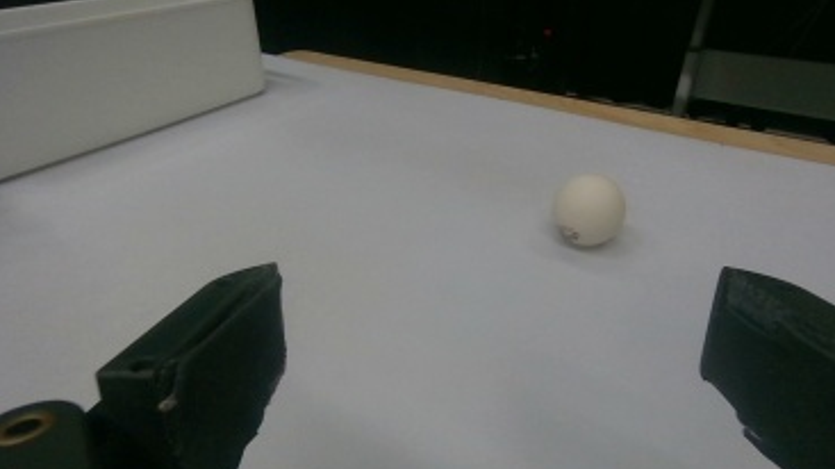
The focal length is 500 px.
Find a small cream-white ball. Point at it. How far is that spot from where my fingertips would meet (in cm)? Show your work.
Where the fingertips would meet: at (482, 292), depth ≈ 11.2 cm
Small cream-white ball: at (590, 201), depth ≈ 26.4 cm
Forward = object depth − fingertip depth = 26.4 − 11.2 = 15.2 cm
Right of the fingertips ≈ 7.0 cm
Down from the fingertips ≈ -4.0 cm
Total distance = √(forward² + right² + down²) = √(15.2² + 7.0² + (-4.0)²) = 17.2 cm
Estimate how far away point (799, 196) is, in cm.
33.0
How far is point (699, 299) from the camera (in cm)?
24.9
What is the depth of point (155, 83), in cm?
41.6
